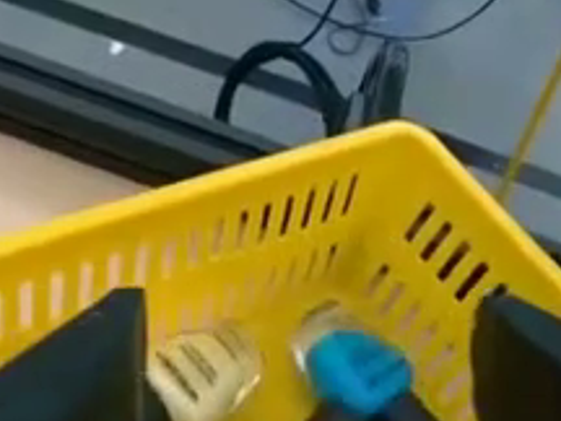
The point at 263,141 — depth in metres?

0.269 m.

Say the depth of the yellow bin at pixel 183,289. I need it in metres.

0.206 m.

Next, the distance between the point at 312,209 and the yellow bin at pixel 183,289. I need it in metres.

0.039 m.

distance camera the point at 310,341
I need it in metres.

0.229 m.

